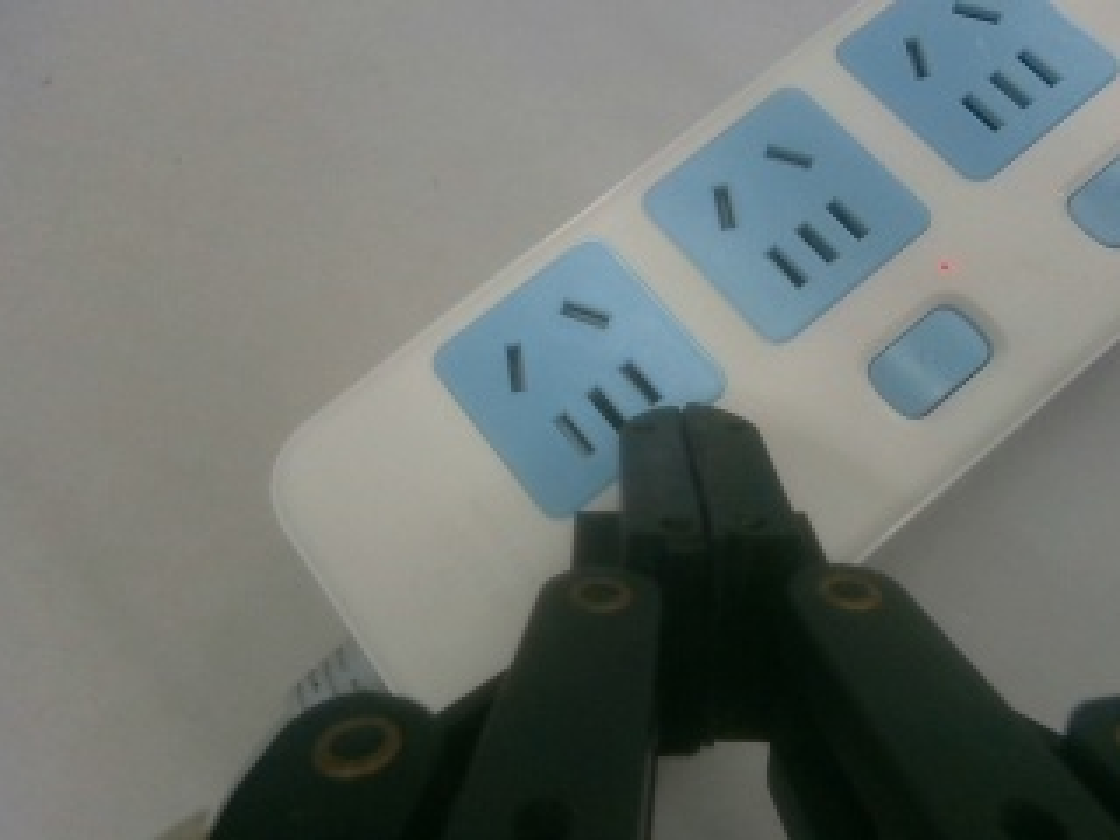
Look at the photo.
How wide is the blue switch @ (922,369) from the gripper's point of view?
1.1 centimetres

what is distance of the socket @ (782,208) to the camera
12.1 centimetres

Tell me the actual length of the blue switch @ (922,369).
1.7 centimetres

How wide is the socket @ (782,208), for grasping purposes?
3.3 centimetres

